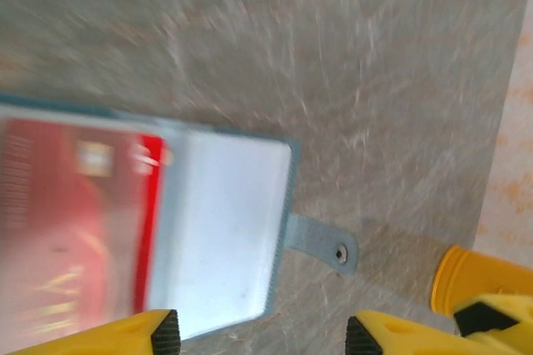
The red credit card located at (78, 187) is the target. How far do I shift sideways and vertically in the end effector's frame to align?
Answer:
left: 6.2 cm and up: 2.2 cm
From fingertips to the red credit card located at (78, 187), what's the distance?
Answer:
7.6 cm
